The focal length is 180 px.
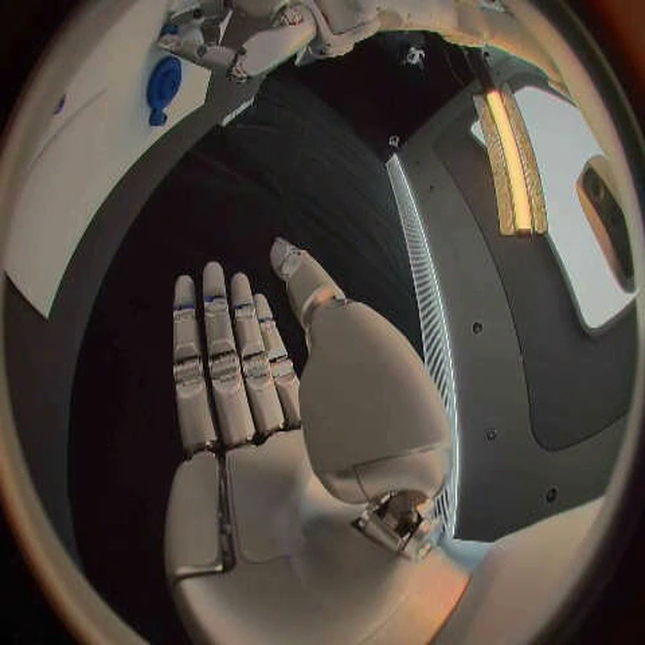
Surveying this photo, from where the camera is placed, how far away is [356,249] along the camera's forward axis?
1164mm

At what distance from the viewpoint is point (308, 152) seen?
1.119 metres

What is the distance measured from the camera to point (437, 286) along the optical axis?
142.9 centimetres

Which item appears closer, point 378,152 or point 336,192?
point 336,192

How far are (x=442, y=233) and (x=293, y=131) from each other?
1.528 metres

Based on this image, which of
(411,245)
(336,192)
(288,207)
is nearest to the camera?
(288,207)

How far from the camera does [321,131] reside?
1339mm

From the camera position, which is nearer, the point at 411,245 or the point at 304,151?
the point at 304,151

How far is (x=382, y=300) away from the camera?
1.205m

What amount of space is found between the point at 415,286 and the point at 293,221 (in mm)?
1301

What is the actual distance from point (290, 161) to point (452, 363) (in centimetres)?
166.0

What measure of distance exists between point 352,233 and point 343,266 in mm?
291

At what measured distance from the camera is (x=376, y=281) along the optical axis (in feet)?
4.006

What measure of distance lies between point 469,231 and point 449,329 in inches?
29.65

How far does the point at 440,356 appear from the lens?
1.256m

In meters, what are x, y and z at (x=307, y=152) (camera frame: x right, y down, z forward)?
(-0.087, -1.003, 1.109)

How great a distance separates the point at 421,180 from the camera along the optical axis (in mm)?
1717

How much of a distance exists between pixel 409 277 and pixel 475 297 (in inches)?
24.49

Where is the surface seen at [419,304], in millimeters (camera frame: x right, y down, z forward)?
(941, -133, 1530)

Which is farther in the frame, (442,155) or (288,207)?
(442,155)

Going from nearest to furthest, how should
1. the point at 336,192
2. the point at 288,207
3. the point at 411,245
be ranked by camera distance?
1. the point at 288,207
2. the point at 336,192
3. the point at 411,245

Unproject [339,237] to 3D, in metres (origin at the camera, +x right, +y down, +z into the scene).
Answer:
(0.128, -0.425, 1.077)

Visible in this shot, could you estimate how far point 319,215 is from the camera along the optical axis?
1.011 meters
